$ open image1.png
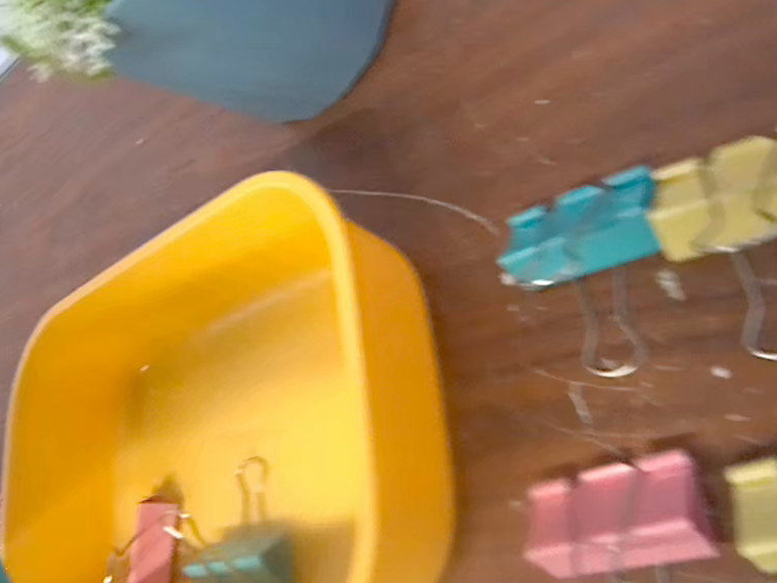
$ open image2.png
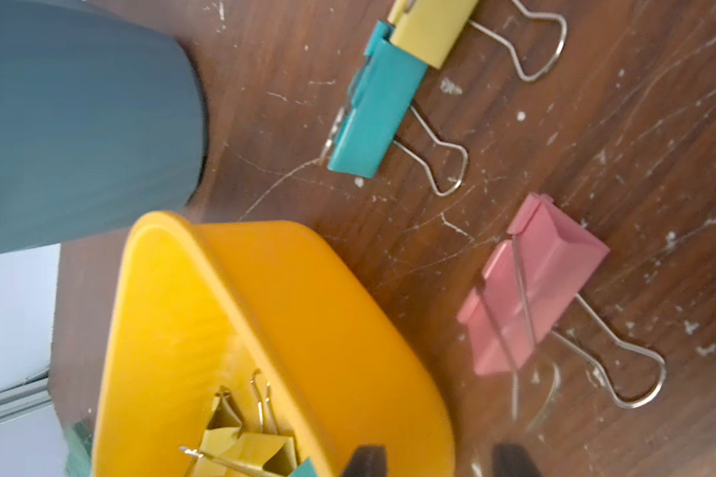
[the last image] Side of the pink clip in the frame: right.
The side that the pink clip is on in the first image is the right.
